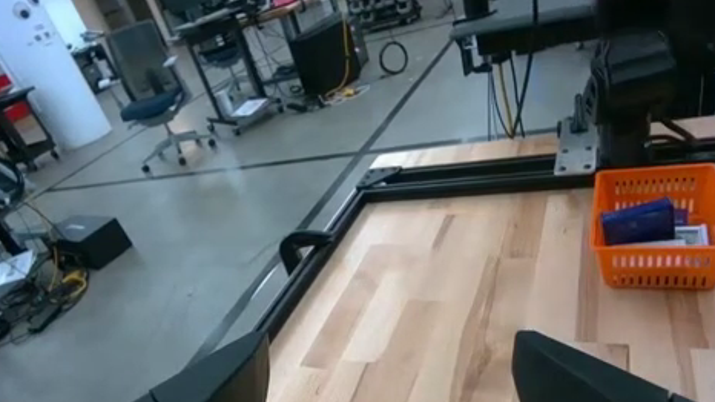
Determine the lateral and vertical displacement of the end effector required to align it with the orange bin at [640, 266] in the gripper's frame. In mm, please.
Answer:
right by 255 and down by 102
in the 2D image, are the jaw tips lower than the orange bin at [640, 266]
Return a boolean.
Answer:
true
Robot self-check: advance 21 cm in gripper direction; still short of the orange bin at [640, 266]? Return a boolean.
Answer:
true
